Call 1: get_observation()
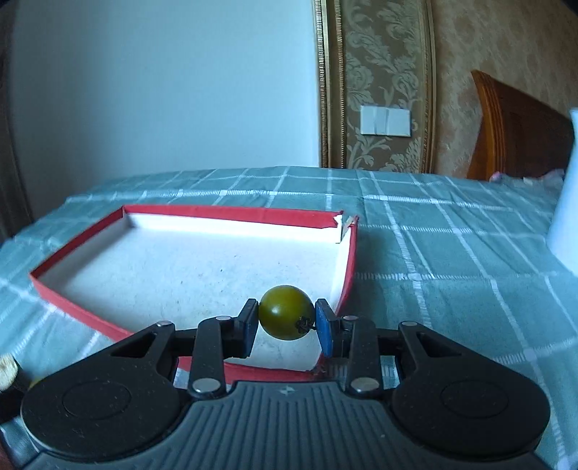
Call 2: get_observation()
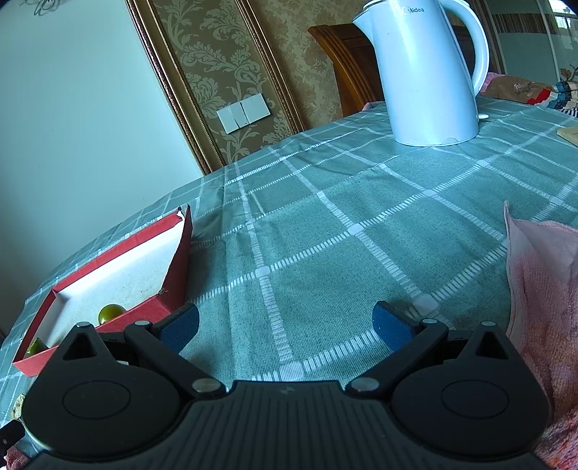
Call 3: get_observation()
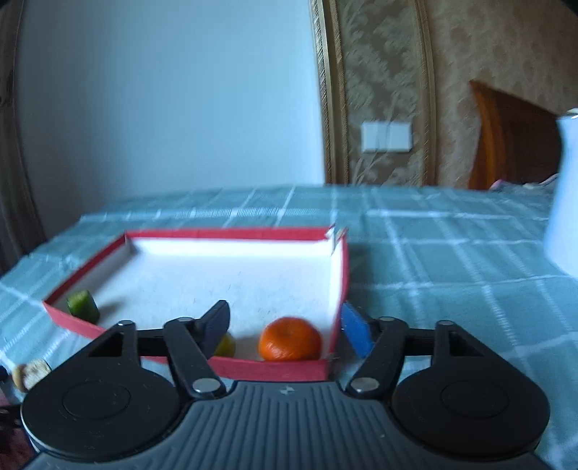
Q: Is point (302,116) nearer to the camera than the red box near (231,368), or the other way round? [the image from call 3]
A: The red box near (231,368).
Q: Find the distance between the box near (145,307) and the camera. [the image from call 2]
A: 194mm.
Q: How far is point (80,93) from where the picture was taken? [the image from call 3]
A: 661mm.
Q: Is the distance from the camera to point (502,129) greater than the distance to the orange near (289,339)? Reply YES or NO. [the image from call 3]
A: YES.
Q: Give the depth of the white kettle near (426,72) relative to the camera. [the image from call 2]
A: 271mm.
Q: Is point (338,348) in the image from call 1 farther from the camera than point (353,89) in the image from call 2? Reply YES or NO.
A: NO.
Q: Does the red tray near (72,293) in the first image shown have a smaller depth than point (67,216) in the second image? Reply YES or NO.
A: YES.
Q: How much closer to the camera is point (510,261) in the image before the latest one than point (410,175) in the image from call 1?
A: 389mm.
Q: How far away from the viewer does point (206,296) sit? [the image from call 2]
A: 234mm.
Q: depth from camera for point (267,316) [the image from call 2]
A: 188mm.
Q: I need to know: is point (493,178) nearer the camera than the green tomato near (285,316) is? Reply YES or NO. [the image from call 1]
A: NO.
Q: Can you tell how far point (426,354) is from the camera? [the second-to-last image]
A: 68mm.
